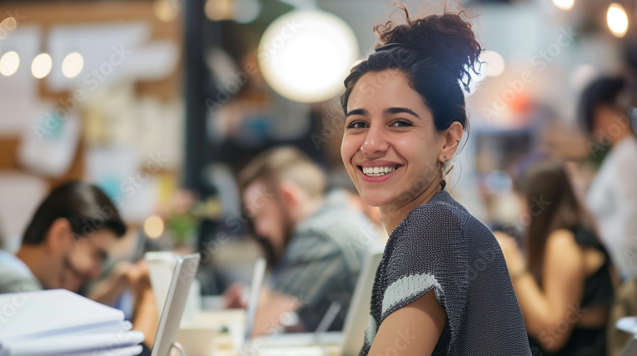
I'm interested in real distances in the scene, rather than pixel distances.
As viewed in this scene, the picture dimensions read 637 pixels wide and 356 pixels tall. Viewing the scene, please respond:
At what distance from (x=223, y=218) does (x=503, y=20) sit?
14.8ft

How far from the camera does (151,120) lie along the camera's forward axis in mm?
5825

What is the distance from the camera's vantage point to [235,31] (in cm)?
880

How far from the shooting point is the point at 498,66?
27.5 ft

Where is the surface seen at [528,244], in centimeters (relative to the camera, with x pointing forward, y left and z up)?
(323, -94, -30)

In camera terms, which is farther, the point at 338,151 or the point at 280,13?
the point at 280,13

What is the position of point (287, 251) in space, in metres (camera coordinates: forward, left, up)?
(3.56, 0.15, -0.37)

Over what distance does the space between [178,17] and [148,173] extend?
4.20 feet

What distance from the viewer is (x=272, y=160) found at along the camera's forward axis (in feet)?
12.9

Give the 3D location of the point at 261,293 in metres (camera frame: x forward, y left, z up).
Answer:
(3.55, 0.28, -0.57)

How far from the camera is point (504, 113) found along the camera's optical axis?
7.87m

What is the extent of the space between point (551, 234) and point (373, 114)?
198 centimetres

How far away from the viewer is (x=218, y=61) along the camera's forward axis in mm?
7582

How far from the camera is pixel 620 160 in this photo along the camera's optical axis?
3899 millimetres

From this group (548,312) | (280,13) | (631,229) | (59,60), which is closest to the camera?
(548,312)

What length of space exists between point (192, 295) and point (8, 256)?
76 centimetres

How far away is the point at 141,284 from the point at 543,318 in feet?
5.41

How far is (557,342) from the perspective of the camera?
3.03 m

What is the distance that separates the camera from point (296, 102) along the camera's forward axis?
916 cm

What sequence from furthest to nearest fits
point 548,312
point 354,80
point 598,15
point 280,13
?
point 280,13
point 598,15
point 548,312
point 354,80

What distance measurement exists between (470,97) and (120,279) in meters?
1.59

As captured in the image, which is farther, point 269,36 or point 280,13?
point 280,13

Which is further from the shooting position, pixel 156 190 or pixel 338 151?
pixel 338 151
